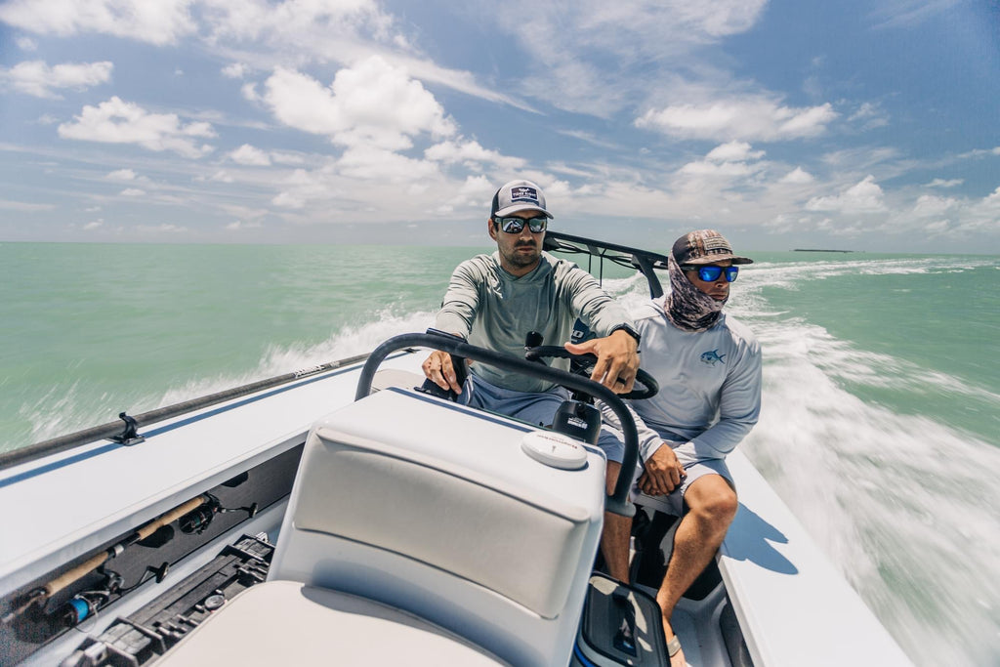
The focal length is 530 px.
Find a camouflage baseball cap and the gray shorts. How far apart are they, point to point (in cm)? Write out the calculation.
Camouflage baseball cap: at (705, 249), depth ≈ 157.2 cm
Gray shorts: at (531, 409), depth ≈ 150.1 cm
Offset across the image ≈ 70.0 cm
Depth offset = 157.2 - 150.1 = 7.1 cm
Distance = √(offset across the image² + depth offset²) = √(70.0² + 7.1²) = 70.4 cm
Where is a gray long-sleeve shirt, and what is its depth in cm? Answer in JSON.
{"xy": [524, 310], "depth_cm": 153.5}
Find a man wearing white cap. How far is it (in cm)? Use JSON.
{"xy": [546, 312], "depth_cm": 153.3}
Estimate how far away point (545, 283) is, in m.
1.542
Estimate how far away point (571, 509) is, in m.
0.757
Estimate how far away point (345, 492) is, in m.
0.826
